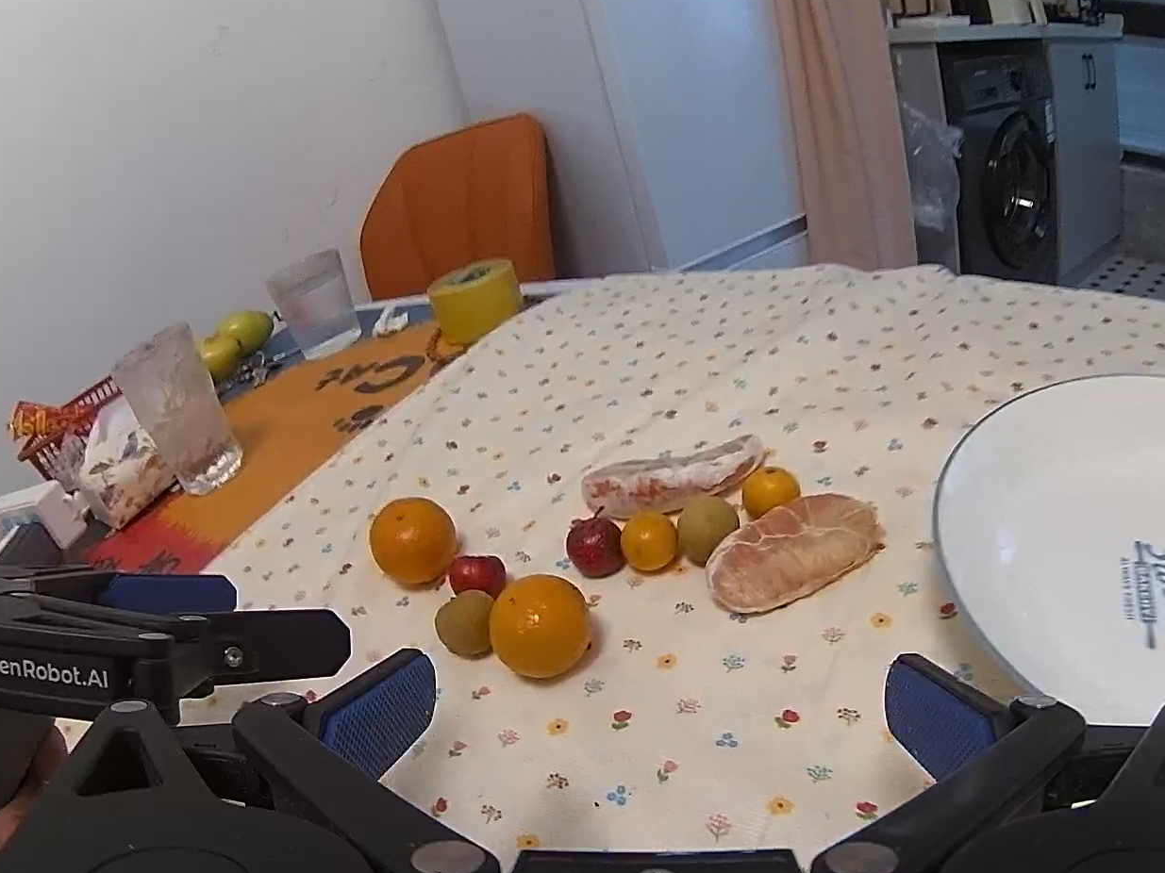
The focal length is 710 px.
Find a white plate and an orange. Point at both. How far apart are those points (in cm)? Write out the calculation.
White plate: at (1142, 540), depth: about 23.2 cm
Orange: at (540, 617), depth: about 24.5 cm
Offset across the image: about 23.6 cm
Depth offset = 24.5 - 23.2 = 1.3 cm
Straight-line distance = sqrt(offset across the image^2 + depth offset^2) = sqrt(23.6^2 + 1.3^2) = 23.6 cm
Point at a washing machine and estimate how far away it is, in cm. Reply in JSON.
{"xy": [995, 89], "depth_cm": 137.4}
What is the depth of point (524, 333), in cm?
52.2
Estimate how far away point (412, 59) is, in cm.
114.4
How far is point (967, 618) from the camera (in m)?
0.19
